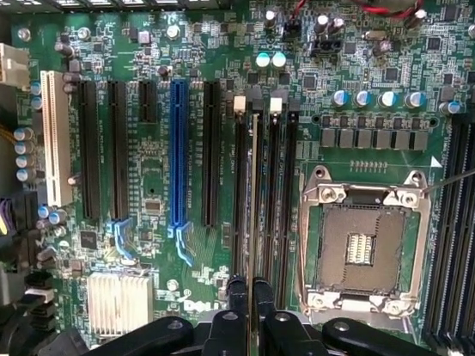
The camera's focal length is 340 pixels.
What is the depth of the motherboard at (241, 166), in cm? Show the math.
True span ≈ 28.1 cm
Endpoints: (20, 166), (472, 166)
Apparent span = 472 - 20 = 452 px
Depth = focal length * true span / apparent span = 340 * 28.1 / 452 = 21.1 cm
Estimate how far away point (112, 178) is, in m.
0.23
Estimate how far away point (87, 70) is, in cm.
21.7
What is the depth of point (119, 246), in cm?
21.9
